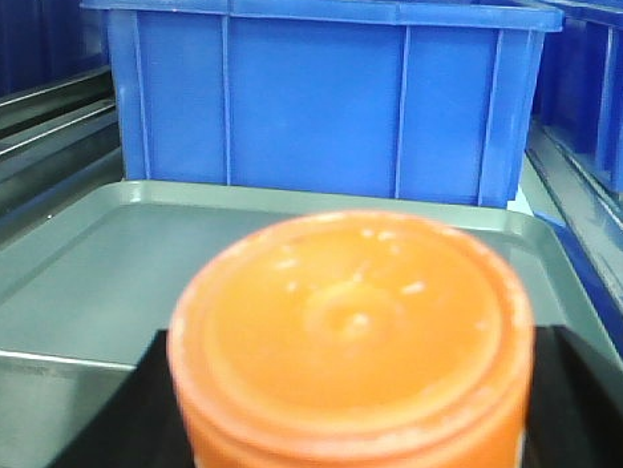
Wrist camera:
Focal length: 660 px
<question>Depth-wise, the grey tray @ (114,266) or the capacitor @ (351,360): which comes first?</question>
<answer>The capacitor.</answer>
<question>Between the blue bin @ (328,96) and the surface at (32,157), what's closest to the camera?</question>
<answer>The blue bin @ (328,96).</answer>
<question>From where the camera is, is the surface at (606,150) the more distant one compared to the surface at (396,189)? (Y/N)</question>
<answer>Y.</answer>
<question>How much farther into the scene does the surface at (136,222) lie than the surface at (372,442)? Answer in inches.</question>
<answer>Around 17.4 inches.</answer>
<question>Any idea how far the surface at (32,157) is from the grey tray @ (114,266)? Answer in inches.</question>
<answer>Around 8.6 inches.</answer>
